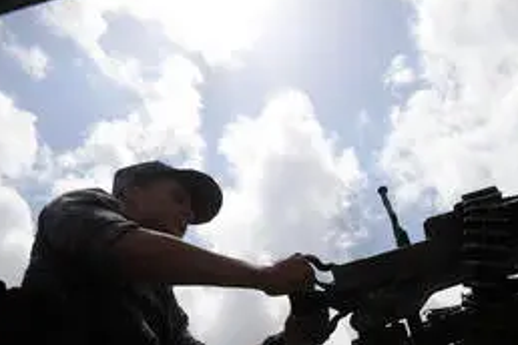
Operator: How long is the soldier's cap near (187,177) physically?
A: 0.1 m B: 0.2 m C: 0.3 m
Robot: C: 0.3 m
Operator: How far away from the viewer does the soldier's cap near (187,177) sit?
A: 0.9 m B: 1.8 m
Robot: B: 1.8 m
